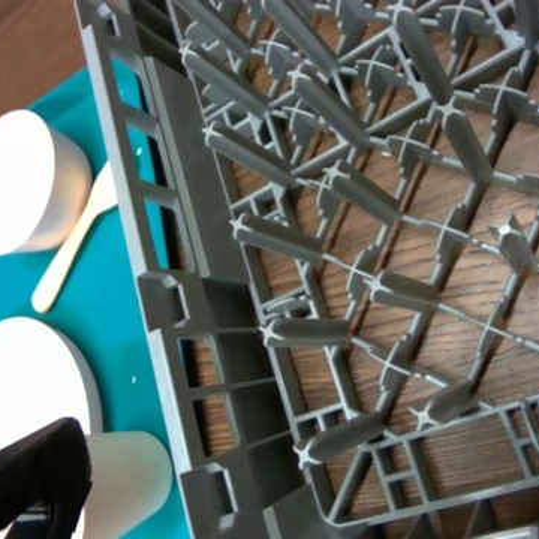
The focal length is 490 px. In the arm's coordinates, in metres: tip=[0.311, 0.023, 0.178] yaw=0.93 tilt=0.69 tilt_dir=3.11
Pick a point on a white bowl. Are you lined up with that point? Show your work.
White bowl: pixel (27, 181)
Where the gripper would land if lowered vertically: (438, 386)
Error right in the picture ≈ -0.322 m
Error up in the picture ≈ 0.134 m
Picture right, in the arm's axes = (cos(yaw), sin(yaw)) = (cos(0.93), sin(0.93)) = (0.598, 0.802)
Picture up, in the arm's axes = (-sin(yaw), cos(yaw)) = (-0.802, 0.598)
Move = error right × picture right + error up × picture up = -0.322 × (0.598, 0.802) + 0.134 × (-0.802, 0.598) = (-0.300, -0.178) m
Goal = tip + move = (0.311, 0.023) + (-0.300, -0.178) = (0.011, -0.155) m
Length of the move = √((-0.300)² + (-0.178)²) = 0.349 m
Lined up (within 0.02 m)? 0.349 ≥ 0.02, so no
